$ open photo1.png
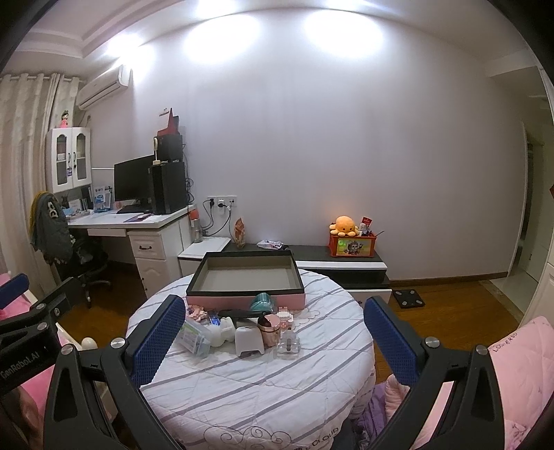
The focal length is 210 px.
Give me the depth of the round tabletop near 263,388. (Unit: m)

0.29 m

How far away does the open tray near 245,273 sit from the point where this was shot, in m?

0.66 m

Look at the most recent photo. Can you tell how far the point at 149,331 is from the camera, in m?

0.07 m

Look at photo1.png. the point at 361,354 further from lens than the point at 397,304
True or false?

false

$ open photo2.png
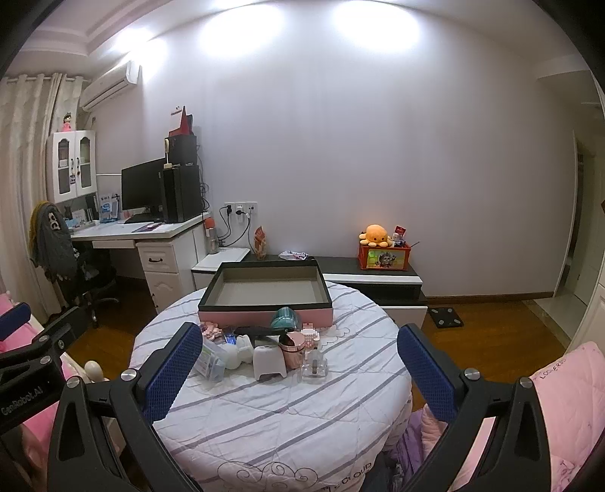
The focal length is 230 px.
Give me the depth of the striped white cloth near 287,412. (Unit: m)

0.29 m

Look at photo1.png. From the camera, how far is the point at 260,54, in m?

1.25 m

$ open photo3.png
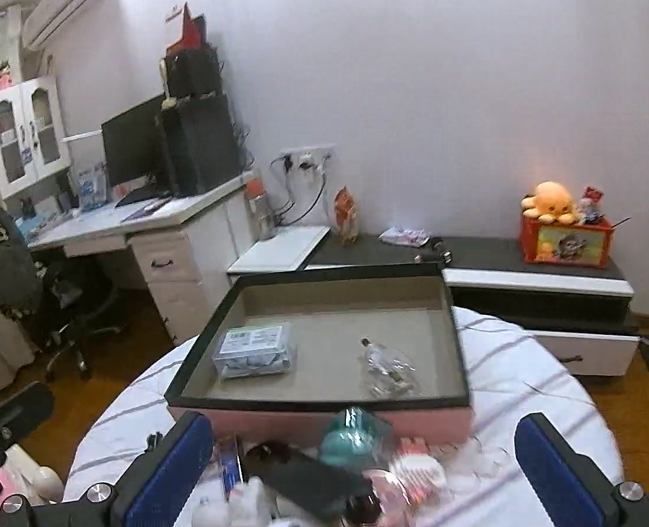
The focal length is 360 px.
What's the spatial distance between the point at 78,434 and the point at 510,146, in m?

2.19 m

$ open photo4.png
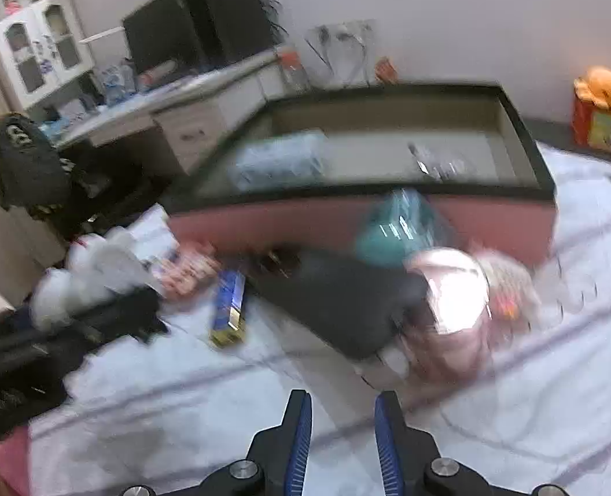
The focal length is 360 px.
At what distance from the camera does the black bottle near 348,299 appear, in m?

0.14 m

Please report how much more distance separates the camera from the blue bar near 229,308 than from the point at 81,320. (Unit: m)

0.11 m

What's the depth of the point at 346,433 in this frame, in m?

0.15 m

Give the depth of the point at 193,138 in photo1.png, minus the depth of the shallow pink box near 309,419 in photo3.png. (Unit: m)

1.24 m

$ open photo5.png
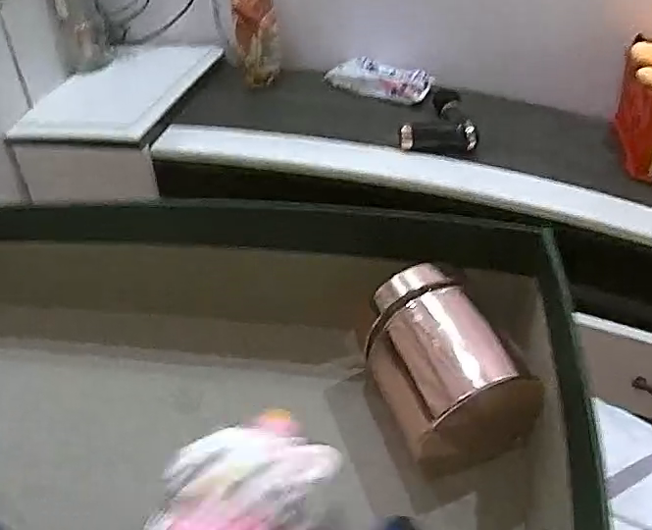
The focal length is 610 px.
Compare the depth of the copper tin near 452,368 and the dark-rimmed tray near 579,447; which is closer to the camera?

the dark-rimmed tray

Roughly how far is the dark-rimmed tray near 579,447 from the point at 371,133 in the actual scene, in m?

0.88 m

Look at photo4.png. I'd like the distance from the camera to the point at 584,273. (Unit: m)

0.18 m

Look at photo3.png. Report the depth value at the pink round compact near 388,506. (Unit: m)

0.19 m

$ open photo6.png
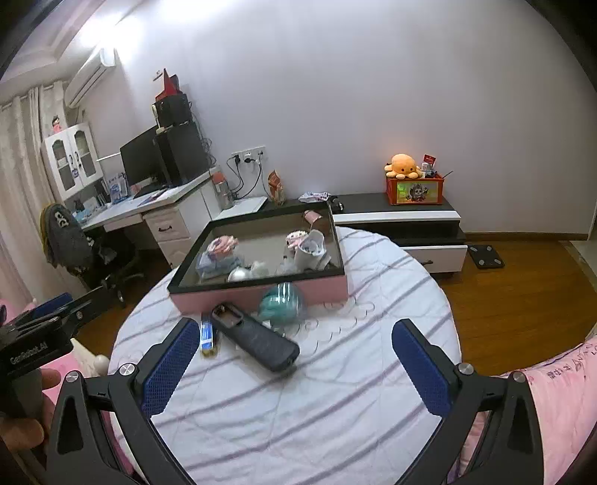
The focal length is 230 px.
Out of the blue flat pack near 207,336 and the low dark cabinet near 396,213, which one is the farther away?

the low dark cabinet

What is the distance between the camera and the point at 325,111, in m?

1.16 m

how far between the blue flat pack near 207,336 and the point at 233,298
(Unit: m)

0.07 m

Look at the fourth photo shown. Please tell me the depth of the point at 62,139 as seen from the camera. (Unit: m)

1.66 m

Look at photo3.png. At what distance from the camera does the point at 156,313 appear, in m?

2.07 m

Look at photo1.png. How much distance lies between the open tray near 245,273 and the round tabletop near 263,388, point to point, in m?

0.40 m

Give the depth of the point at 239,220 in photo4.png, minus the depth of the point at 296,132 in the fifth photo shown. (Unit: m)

-0.73 m

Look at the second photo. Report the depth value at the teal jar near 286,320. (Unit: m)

0.44 m

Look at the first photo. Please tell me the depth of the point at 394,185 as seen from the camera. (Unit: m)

1.48 m

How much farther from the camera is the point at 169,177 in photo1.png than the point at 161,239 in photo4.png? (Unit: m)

1.02 m

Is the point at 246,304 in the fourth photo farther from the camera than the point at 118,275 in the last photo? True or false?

false

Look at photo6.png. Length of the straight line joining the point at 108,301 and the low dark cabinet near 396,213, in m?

1.23 m

